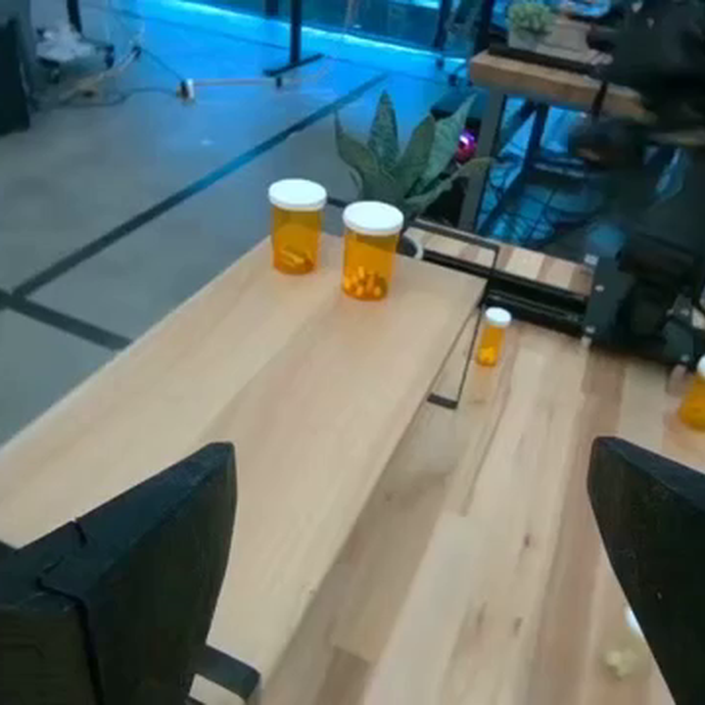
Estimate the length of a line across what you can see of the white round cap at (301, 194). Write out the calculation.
Real span ≈ 4.4 cm
Opposite edges: (269, 194), (326, 194)
Span in the image = 326 - 269 = 57 px
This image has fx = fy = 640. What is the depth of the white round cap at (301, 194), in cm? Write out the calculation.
Depth = focal length * real span / span in the image = 640 * 4.4 / 57 = 49.4 cm
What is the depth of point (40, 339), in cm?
199.5
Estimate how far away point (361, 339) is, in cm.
46.5
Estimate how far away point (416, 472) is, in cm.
56.6
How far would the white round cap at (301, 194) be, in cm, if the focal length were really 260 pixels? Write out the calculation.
Depth = focal length * real span / span in the image = 260 * 4.4 / 57 = 20.1 cm
